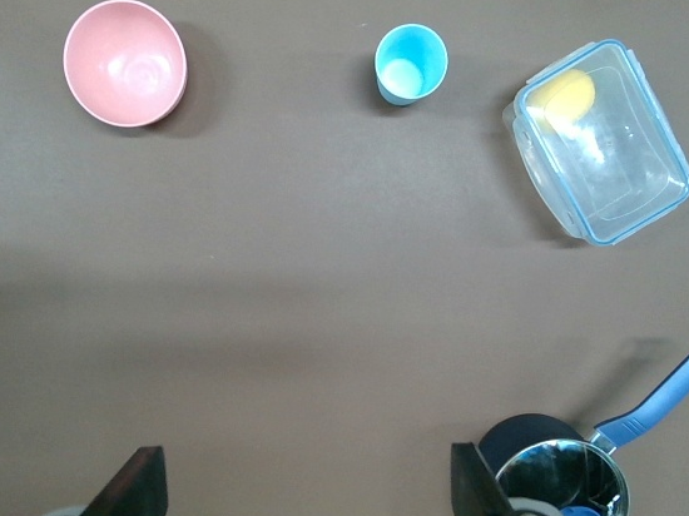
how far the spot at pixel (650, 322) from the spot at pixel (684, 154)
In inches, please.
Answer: roughly 8.5 inches
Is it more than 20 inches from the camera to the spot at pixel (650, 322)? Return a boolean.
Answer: true
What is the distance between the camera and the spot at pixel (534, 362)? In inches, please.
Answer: About 24.8 inches from the camera.
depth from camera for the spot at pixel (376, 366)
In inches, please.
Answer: The spot at pixel (376, 366) sits about 24.7 inches away.
